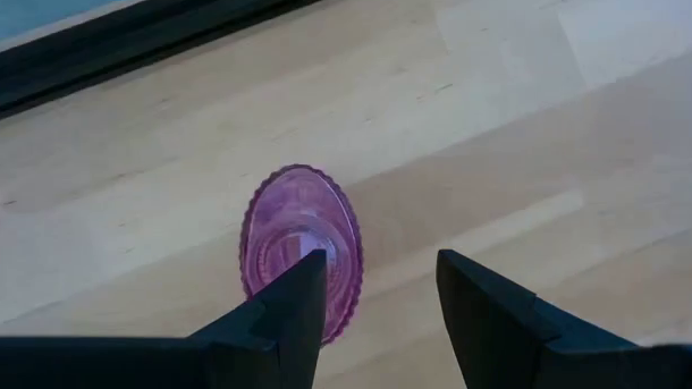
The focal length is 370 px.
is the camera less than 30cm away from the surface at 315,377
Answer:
Yes.
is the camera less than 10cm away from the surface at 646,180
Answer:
No.
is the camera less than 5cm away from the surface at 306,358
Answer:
No.
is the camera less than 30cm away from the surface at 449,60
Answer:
Yes.
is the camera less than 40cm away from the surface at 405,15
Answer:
Yes.
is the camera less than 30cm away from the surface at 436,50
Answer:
Yes.
